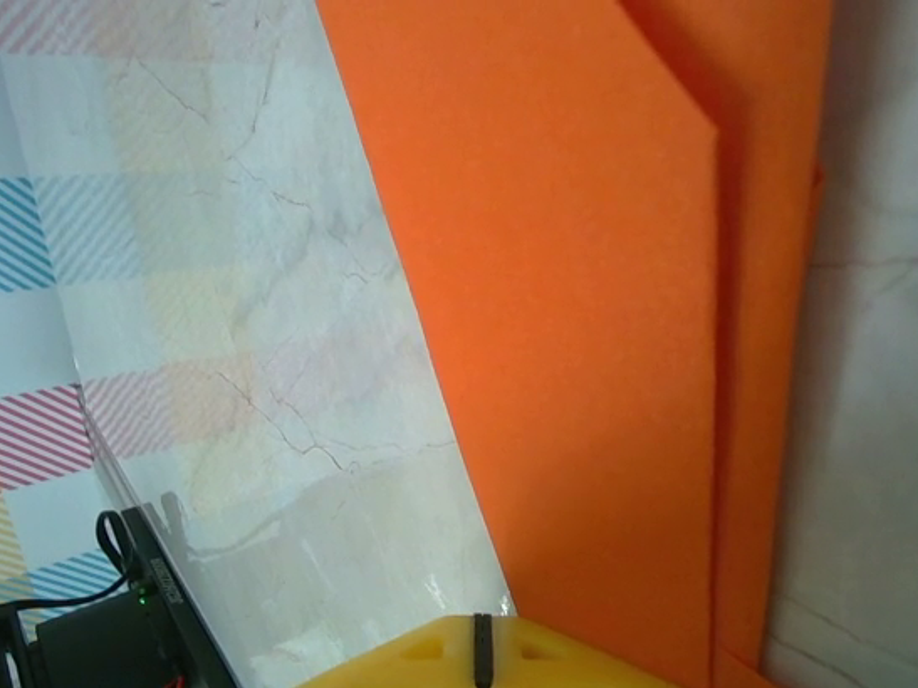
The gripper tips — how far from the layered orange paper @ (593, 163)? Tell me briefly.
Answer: The straight-line distance between the gripper tips and the layered orange paper @ (593, 163) is 6.7 centimetres.
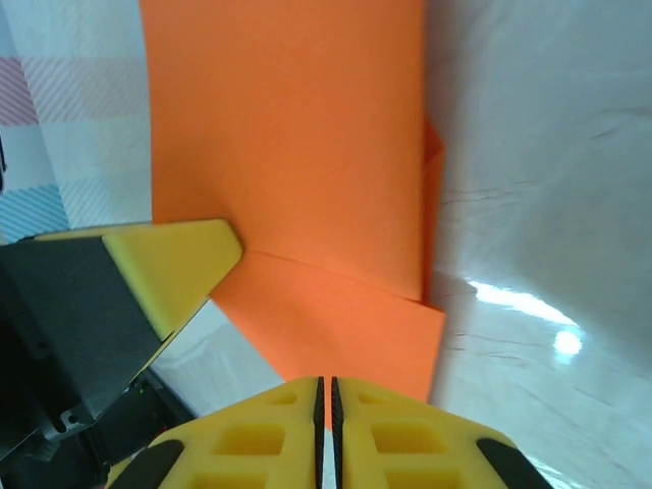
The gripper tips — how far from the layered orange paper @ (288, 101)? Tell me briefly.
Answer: The straight-line distance between the gripper tips and the layered orange paper @ (288, 101) is 8.3 centimetres.
